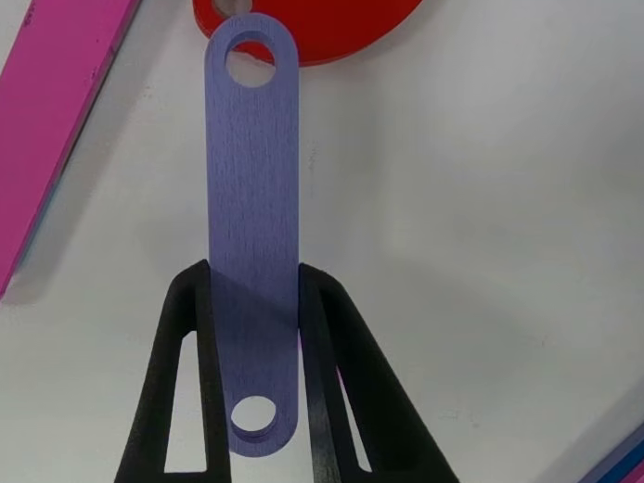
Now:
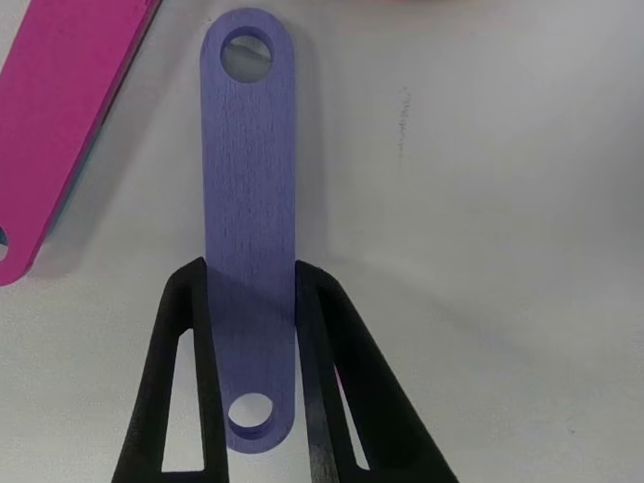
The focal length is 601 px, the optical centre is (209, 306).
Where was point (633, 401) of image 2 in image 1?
[525, 396]
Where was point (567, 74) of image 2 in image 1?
[443, 124]
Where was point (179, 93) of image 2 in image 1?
[126, 147]
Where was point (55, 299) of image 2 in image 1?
[26, 323]
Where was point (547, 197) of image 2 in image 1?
[436, 225]
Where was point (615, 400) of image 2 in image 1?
[510, 395]
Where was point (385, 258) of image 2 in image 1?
hidden
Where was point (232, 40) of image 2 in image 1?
moved
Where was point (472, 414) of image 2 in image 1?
hidden
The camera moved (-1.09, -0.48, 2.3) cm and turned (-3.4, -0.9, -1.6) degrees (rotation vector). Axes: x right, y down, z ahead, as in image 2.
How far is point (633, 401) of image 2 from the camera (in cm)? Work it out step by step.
Same point in image 1: (525, 396)
Lens distortion: small
Corrected for the turn = (525, 396) rotated by (3.4, 0.9, 1.6) degrees = (533, 369)
Shift in x = 533 - 633 = -100 px
Pixels from centre = 533 - 209 = 324 px
Depth = (focal length × move right - pixels from centre × move ahead) / shift = (601 × (-1.09) - 324 × 2.3) / (-100) = (-655.09 - 745.2) / (-100) = -1400.29 / (-100) = 14.0 cm
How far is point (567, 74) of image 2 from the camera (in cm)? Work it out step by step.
Same point in image 1: (443, 124)
Lens distortion: small
Corrected for the turn = (443, 124) rotated by (3.4, 0.9, 1.6) degrees = (464, 90)
Shift in x = 464 - 567 = -103 px
Pixels from centre = 464 - 209 = 255 px
Depth = (focal length × move right - pixels from centre × move ahead) / shift = (601 × (-1.09) - 255 × 2.3) / (-103) = (-655.09 - 586.5) / (-103) = -1241.59 / (-103) = 12.1 cm
